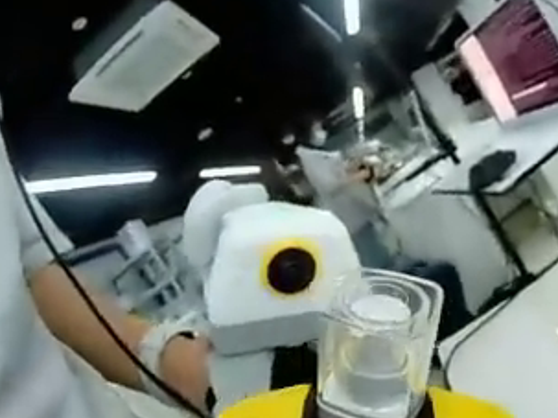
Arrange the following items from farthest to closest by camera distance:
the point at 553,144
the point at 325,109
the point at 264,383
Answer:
the point at 325,109 > the point at 553,144 > the point at 264,383

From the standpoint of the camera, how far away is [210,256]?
0.592 feet

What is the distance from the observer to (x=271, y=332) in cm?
16.7

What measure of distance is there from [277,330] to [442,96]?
420.3 centimetres

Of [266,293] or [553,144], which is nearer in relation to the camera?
[266,293]

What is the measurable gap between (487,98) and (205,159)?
4442 millimetres

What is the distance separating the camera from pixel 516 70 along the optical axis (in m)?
0.619

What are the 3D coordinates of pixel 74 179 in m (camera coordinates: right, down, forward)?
(-2.299, -0.321, 3.908)

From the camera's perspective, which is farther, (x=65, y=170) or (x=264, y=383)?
(x=65, y=170)

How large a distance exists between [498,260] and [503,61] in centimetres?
120.9

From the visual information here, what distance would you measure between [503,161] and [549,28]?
0.243 meters

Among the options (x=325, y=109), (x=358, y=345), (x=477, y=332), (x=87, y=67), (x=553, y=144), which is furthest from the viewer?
(x=325, y=109)

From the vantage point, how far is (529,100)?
63.0 cm

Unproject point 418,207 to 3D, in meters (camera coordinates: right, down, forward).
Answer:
(0.617, -0.008, 1.646)

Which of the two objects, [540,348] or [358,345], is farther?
[540,348]

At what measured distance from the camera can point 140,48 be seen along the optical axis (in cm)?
243.9

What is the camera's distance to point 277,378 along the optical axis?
16.5 centimetres

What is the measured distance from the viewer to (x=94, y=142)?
3617mm

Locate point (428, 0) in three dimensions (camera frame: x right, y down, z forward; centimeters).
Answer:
(29.4, -44.6, 69.5)

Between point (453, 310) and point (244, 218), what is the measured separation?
1367mm

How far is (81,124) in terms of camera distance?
10.437 feet

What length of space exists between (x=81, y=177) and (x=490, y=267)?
404.3 cm

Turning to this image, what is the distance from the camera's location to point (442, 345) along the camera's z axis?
17.79 inches
